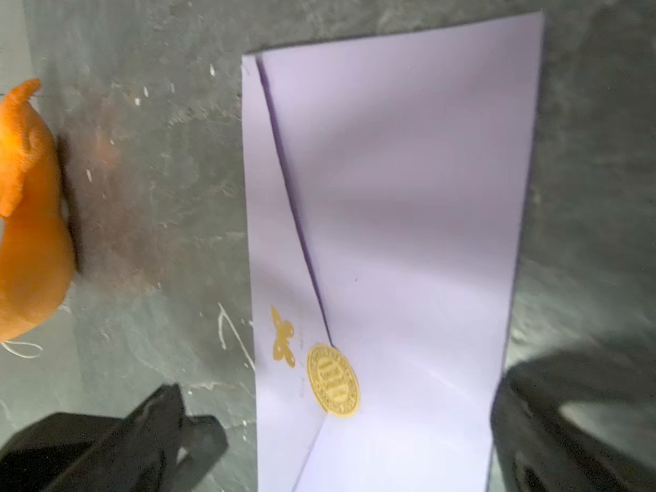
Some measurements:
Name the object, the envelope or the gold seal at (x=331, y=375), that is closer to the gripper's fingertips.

gold seal

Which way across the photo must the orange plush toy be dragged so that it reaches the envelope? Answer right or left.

right

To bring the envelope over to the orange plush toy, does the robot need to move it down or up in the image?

down

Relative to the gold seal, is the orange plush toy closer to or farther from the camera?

farther

